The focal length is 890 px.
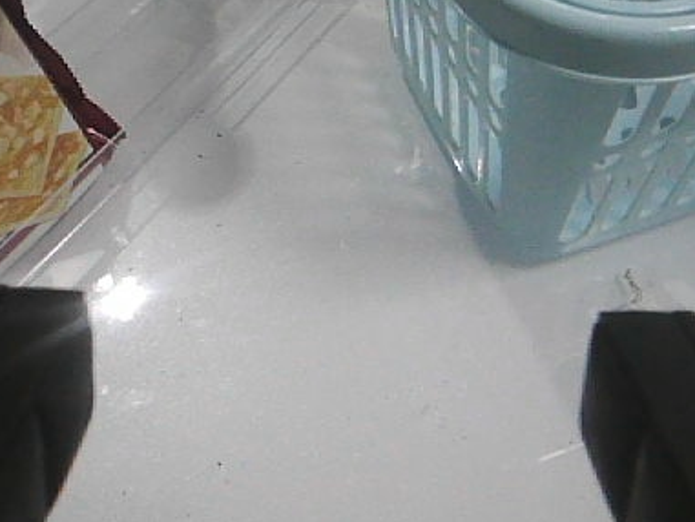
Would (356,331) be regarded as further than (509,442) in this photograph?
Yes

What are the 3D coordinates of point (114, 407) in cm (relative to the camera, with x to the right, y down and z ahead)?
(-9.8, 6.1, 38.6)

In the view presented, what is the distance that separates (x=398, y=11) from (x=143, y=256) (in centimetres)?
16.9

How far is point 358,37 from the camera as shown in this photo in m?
0.49

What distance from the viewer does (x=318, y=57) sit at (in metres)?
0.48

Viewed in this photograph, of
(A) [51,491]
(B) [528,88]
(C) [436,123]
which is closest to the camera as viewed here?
(A) [51,491]

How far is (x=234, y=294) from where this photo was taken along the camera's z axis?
1.350 ft

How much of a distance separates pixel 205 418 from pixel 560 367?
0.495 ft

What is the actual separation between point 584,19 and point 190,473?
0.775 feet

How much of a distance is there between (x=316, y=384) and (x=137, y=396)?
7.5 cm

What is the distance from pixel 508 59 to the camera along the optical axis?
296 millimetres

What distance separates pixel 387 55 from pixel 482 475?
9.05 inches

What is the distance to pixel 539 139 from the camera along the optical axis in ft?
1.06

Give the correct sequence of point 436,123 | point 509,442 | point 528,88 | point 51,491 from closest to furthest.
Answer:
1. point 51,491
2. point 528,88
3. point 509,442
4. point 436,123

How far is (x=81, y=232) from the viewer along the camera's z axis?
0.43 m

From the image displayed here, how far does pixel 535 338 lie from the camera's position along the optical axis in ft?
1.30

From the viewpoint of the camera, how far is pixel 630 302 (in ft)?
1.32

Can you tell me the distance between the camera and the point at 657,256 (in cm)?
41.3

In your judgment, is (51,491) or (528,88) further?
(528,88)

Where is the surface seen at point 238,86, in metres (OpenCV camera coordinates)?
(-0.059, -0.094, 0.475)

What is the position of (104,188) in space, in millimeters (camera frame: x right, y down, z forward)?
(-120, -36, 443)

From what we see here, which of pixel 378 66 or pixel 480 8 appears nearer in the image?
pixel 480 8

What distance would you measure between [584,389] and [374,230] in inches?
12.51
